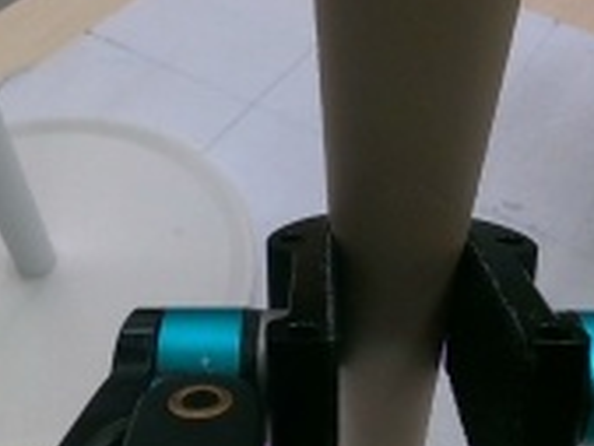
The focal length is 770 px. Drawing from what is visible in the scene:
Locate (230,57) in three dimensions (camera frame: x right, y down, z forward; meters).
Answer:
(-0.042, -0.105, 0.490)

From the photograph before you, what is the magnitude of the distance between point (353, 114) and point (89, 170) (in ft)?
1.136

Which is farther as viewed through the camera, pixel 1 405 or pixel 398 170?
pixel 1 405

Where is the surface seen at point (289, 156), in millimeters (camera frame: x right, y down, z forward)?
(-4, -37, 433)

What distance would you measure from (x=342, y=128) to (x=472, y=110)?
0.014 meters

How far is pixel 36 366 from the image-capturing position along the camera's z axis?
327mm

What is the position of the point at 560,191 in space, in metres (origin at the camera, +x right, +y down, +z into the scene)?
(0.147, -0.017, 0.421)

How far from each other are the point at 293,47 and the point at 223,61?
0.156 ft

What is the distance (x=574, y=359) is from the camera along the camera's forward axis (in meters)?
0.071

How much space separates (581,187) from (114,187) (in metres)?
0.255

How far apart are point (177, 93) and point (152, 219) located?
4.41 inches

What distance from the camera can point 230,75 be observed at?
0.478 m

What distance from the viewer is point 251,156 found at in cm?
43.2

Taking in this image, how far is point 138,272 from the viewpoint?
36.3 centimetres

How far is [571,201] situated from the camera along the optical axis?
0.416 meters

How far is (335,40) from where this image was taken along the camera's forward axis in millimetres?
76

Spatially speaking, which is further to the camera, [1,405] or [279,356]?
[1,405]

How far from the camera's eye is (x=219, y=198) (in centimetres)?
39.5

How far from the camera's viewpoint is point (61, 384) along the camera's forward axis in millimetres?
322

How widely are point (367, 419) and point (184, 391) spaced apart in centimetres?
6.0
